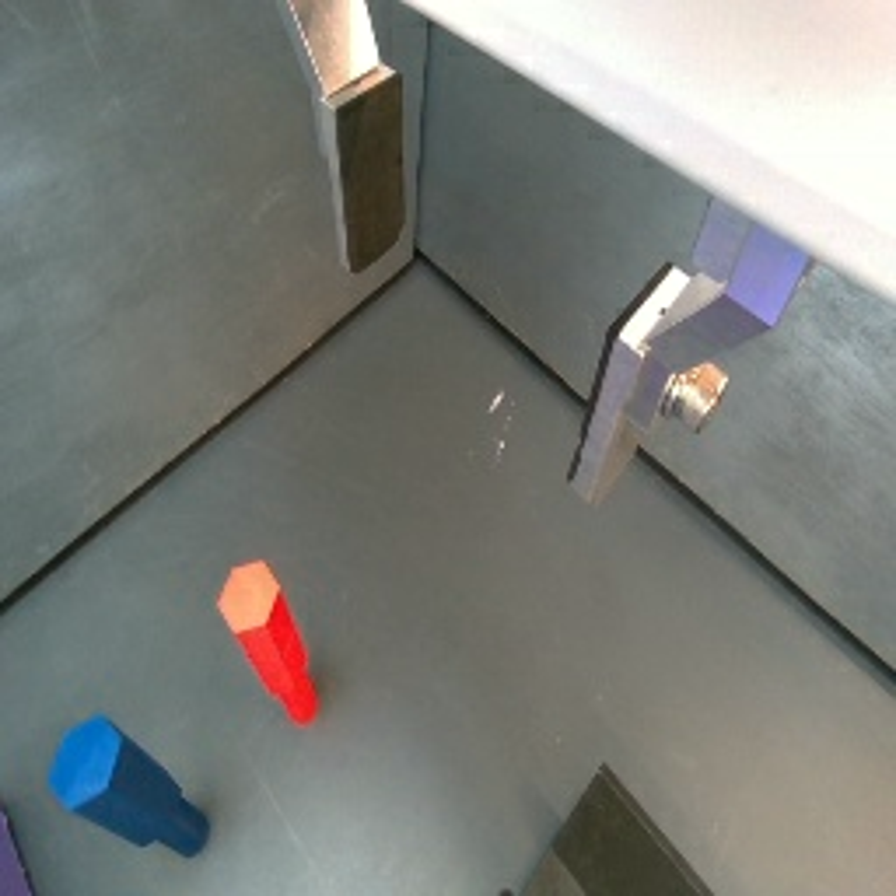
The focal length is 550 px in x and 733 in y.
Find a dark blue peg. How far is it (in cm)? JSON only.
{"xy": [99, 775], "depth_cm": 17.6}
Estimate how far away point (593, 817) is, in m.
0.237
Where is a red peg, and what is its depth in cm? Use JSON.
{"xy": [253, 603], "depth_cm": 20.3}
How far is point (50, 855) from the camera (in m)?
0.254
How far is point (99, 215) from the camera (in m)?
0.320
